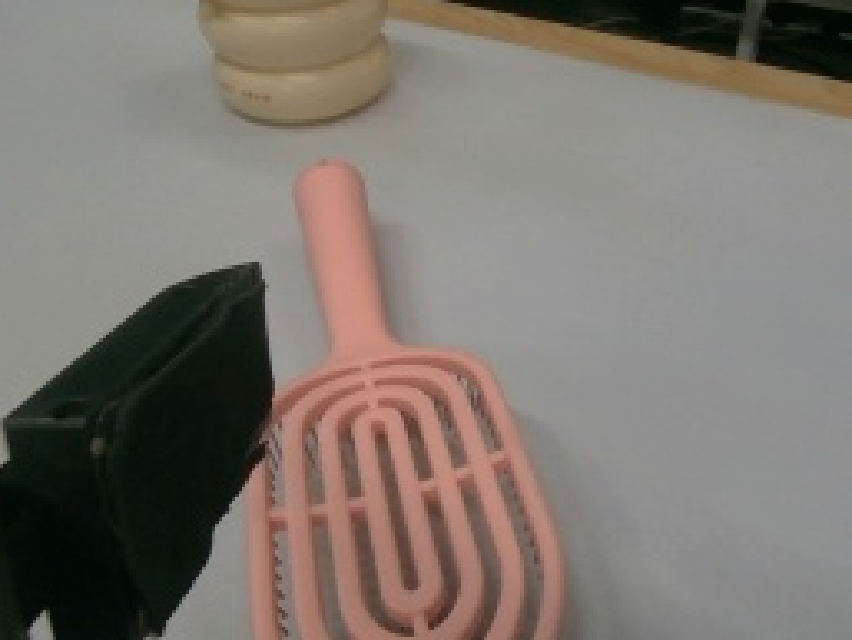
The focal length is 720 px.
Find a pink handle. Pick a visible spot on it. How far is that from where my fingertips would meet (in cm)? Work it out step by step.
Where the fingertips would meet: at (552, 319), depth ≈ 11.2 cm
Pink handle: at (329, 190), depth ≈ 29.3 cm
Forward = object depth - fingertip depth = 29.3 - 11.2 = 18.1 cm
Right of the fingertips ≈ -7.6 cm
Down from the fingertips ≈ -3.9 cm
Straight-line distance = √(forward² + right² + down²) = √(18.1² + (-7.6)² + (-3.9)²) = 20.0 cm
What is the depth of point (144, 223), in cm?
33.4
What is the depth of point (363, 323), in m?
0.246
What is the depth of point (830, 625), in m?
0.193
